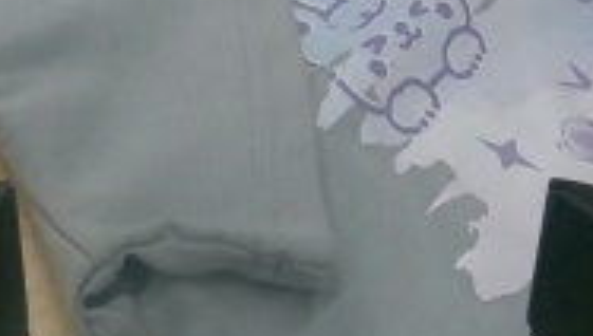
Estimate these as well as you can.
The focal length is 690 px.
Depth of the point at (248,182) from the viewer? Give it in m.
0.166
How much more distant from the viewpoint is the point at (436,33) than the point at (207,141)? Give it in m.
0.043
How far back from the lens is the point at (496,302)? Give it in m.
0.177
Please tell me the depth of the point at (195,144) as seen from the camera. Give it in m.
0.175
